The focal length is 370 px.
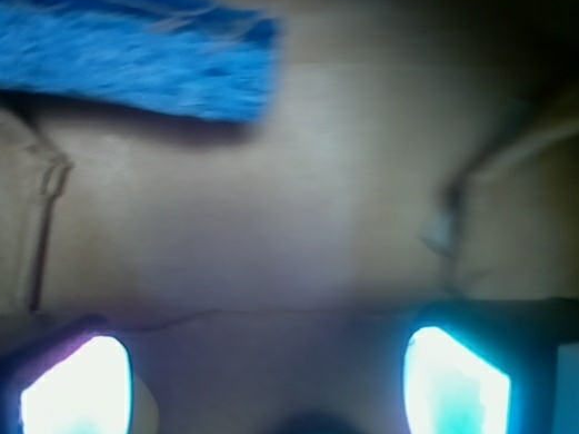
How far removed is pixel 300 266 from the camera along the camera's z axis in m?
0.094

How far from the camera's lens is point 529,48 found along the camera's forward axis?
101 millimetres

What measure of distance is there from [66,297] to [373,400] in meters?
0.084

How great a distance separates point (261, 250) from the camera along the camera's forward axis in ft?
0.303

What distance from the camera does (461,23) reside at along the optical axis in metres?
0.096

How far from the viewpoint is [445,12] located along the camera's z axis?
9.5cm

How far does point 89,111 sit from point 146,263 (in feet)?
0.128

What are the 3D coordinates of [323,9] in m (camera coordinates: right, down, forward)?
(0.009, -0.051, 0.090)

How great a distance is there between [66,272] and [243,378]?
5.1 cm

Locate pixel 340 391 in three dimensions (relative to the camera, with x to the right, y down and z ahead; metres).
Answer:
(0.014, 0.046, 0.097)

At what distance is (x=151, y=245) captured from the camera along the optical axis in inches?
3.41

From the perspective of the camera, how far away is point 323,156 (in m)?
0.094

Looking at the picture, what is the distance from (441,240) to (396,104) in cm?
3.8

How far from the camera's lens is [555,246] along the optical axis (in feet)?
0.344

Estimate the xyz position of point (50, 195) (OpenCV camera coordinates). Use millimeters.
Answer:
(-57, -5, 81)

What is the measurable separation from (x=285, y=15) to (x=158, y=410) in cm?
10.3

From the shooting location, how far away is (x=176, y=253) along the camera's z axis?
0.288 feet

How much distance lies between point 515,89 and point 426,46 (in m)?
0.028
